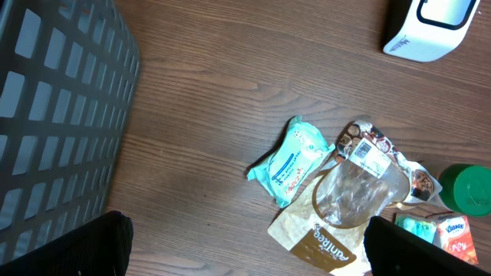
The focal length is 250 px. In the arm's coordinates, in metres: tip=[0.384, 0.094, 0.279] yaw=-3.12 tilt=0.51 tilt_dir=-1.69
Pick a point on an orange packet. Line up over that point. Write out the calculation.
Orange packet: at (453, 240)
Going straight down, the gripper lands at: (230, 169)
Error right in the image ~ 0.334 m
Error up in the image ~ -0.103 m
Image right, in the arm's axes = (cos(yaw), sin(yaw)) = (cos(-3.12), sin(-3.12)) = (-1.000, -0.022)
Image up, in the arm's axes = (-sin(yaw), cos(yaw)) = (0.022, -1.000)
Move = error right * image right + error up * image up = 0.334 * (-1.000, -0.022) + (-0.103) * (0.022, -1.000) = (-0.336, 0.096) m
New position = tip + move = (0.384, 0.094) + (-0.336, 0.096) = (0.048, 0.190) m
Length of the move = sqrt((-0.336)**2 + 0.096**2) = 0.349 m
Lined up already (within 0.02 m)? 0.349 >= 0.02, so no
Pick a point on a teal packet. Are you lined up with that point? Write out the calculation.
Teal packet: at (281, 171)
Going straight down, the gripper lands at: (230, 169)
Error right in the image ~ 0.072 m
Error up in the image ~ 0.001 m
Image right, in the arm's axes = (cos(yaw), sin(yaw)) = (cos(-3.12), sin(-3.12)) = (-1.000, -0.022)
Image up, in the arm's axes = (-sin(yaw), cos(yaw)) = (0.022, -1.000)
Move = error right * image right + error up * image up = 0.072 * (-1.000, -0.022) + 0.001 * (0.022, -1.000) = (-0.072, -0.003) m
New position = tip + move = (0.384, 0.094) + (-0.072, -0.003) = (0.312, 0.091) m
Length of the move = sqrt((-0.072)**2 + (-0.003)**2) = 0.072 m
Lined up (within 0.02 m)? 0.072 >= 0.02, so no
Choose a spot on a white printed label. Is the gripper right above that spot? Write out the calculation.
White printed label: at (367, 156)
Going straight down, the gripper lands at: (230, 169)
Error right in the image ~ 0.194 m
Error up in the image ~ 0.022 m
Image right, in the arm's axes = (cos(yaw), sin(yaw)) = (cos(-3.12), sin(-3.12)) = (-1.000, -0.022)
Image up, in the arm's axes = (-sin(yaw), cos(yaw)) = (0.022, -1.000)
Move = error right * image right + error up * image up = 0.194 * (-1.000, -0.022) + 0.022 * (0.022, -1.000) = (-0.194, -0.026) m
New position = tip + move = (0.384, 0.094) + (-0.194, -0.026) = (0.190, 0.068) m
Length of the move = sqrt((-0.194)**2 + (-0.026)**2) = 0.196 m
Lined up (within 0.02 m)? 0.196 >= 0.02, so no
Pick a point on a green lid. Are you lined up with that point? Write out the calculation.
Green lid: at (464, 179)
Going straight down, the gripper lands at: (230, 169)
Error right in the image ~ 0.296 m
Error up in the image ~ -0.004 m
Image right, in the arm's axes = (cos(yaw), sin(yaw)) = (cos(-3.12), sin(-3.12)) = (-1.000, -0.022)
Image up, in the arm's axes = (-sin(yaw), cos(yaw)) = (0.022, -1.000)
Move = error right * image right + error up * image up = 0.296 * (-1.000, -0.022) + (-0.004) * (0.022, -1.000) = (-0.296, -0.003) m
New position = tip + move = (0.384, 0.094) + (-0.296, -0.003) = (0.088, 0.091) m
Length of the move = sqrt((-0.296)**2 + (-0.003)**2) = 0.296 m
Lined up (within 0.02 m)? 0.296 >= 0.02, so no
